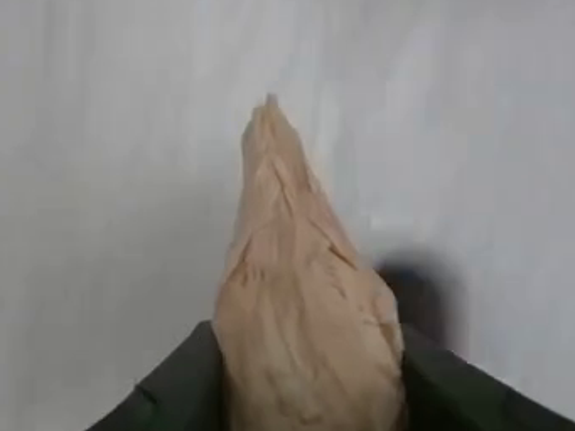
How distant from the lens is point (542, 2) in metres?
0.170

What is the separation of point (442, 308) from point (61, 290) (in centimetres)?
10.8

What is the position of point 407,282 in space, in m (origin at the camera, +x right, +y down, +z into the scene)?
(0.034, 0.020, 0.160)

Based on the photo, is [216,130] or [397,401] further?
[216,130]

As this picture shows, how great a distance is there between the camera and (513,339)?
165mm

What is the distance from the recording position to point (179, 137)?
15.0 centimetres

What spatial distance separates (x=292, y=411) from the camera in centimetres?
8.2

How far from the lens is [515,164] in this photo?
6.59 inches

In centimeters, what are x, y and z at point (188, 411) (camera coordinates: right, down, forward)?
(-1.3, 2.5, 6.7)

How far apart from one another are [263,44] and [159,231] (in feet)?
0.195

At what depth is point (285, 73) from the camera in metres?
0.156

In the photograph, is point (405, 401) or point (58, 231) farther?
point (58, 231)

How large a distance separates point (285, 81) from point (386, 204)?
0.045 m

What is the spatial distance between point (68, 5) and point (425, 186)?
111 mm

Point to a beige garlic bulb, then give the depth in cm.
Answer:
[300, 310], 8.6 cm

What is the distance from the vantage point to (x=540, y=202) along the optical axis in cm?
16.8

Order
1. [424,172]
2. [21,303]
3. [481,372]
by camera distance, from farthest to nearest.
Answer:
[424,172] > [21,303] > [481,372]

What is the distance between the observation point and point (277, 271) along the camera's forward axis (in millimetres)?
89
